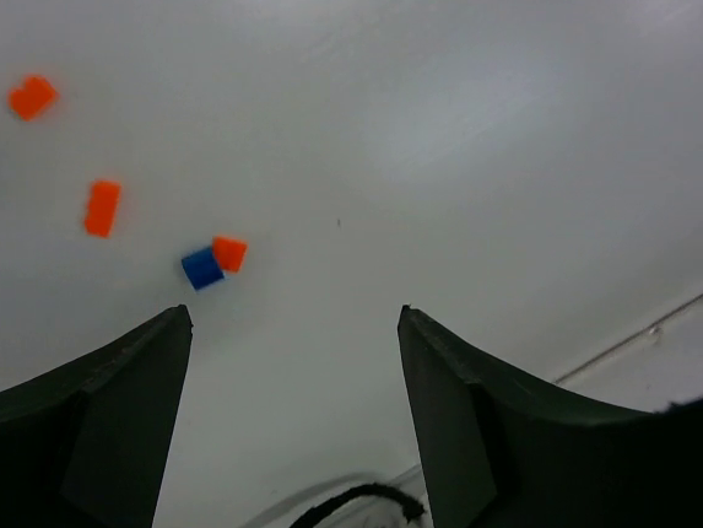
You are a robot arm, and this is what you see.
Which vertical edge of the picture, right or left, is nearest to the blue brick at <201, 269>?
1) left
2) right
1)
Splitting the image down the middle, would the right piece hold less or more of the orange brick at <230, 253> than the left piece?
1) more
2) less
2)
